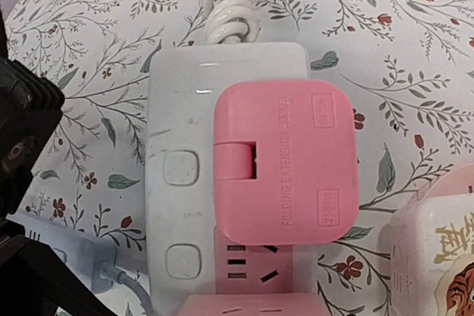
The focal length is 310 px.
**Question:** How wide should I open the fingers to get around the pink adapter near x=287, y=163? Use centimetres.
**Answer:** Around 5.3 cm

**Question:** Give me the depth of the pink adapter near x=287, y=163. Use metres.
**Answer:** Around 0.111 m

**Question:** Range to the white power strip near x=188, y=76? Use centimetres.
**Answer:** Around 13.4 cm

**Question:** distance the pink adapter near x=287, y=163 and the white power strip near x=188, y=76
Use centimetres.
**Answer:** Around 6.2 cm

